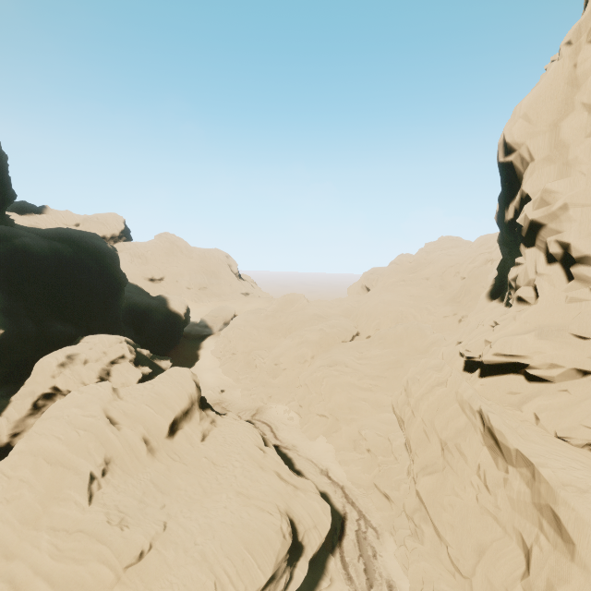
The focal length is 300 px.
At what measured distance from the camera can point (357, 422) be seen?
113ft

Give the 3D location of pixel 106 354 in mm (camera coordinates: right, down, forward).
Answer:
(-26761, 8310, 41875)

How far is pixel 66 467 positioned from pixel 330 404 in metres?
26.3

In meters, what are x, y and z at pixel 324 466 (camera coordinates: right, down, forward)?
(3.29, 19.35, 33.38)

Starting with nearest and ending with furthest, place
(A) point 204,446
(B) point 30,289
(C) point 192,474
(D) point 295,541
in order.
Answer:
(D) point 295,541, (C) point 192,474, (A) point 204,446, (B) point 30,289

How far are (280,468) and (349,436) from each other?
1106 centimetres

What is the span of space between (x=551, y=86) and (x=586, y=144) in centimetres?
331

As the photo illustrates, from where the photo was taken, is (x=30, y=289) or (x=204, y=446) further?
(x=30, y=289)

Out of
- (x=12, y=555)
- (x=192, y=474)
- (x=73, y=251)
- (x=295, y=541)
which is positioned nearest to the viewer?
(x=12, y=555)

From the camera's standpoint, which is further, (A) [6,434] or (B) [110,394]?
(A) [6,434]

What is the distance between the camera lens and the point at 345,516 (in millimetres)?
27125

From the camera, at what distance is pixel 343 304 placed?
60.7m

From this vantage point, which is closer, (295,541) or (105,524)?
(105,524)

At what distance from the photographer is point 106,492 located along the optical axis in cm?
1902

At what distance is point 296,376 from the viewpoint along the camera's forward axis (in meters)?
47.2

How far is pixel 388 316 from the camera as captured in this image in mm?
47406

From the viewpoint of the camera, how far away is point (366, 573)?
22.8 m

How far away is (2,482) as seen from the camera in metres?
19.9

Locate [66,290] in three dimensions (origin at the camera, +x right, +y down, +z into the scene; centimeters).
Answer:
(-3917, -87, 5044)

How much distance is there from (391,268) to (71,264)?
5790cm

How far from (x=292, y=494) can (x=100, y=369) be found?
30200 millimetres

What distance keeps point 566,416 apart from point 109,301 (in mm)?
62917

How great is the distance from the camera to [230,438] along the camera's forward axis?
27.5 m
